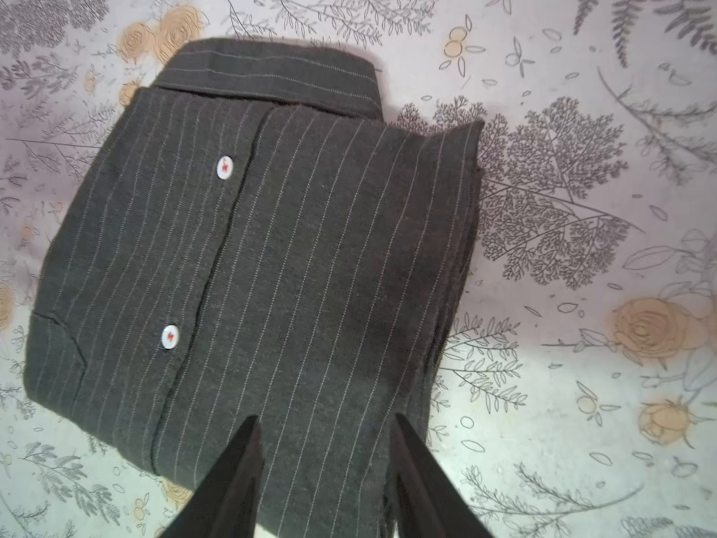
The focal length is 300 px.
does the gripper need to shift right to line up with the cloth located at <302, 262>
No.
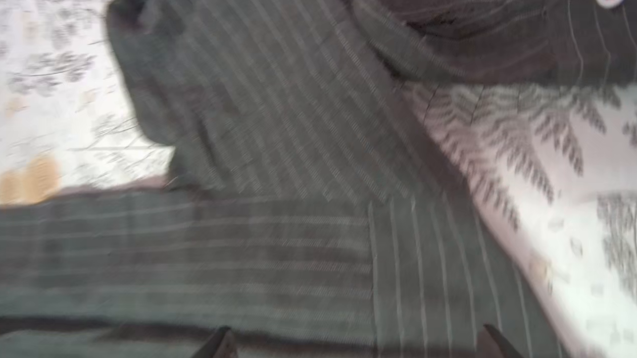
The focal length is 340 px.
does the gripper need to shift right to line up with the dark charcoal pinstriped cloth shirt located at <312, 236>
No.
